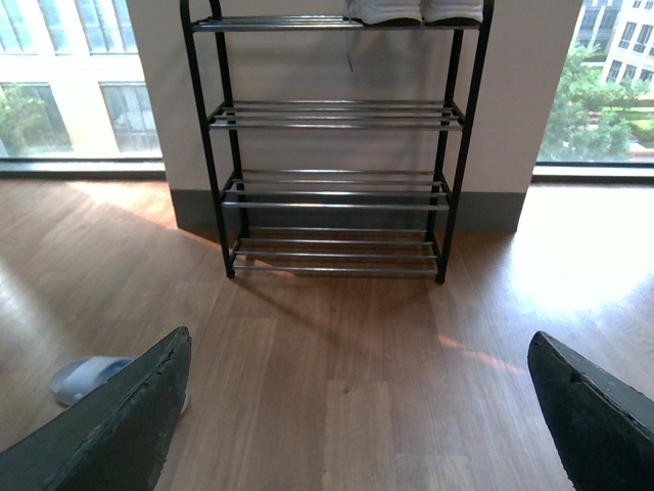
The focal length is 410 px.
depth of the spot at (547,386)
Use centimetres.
8.7 cm
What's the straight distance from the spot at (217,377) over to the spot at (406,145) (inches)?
27.5 in
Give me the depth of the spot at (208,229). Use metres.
1.123 m
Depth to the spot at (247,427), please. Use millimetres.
638 mm
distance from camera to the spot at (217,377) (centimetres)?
71.4 cm
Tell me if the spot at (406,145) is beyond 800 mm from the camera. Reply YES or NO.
YES
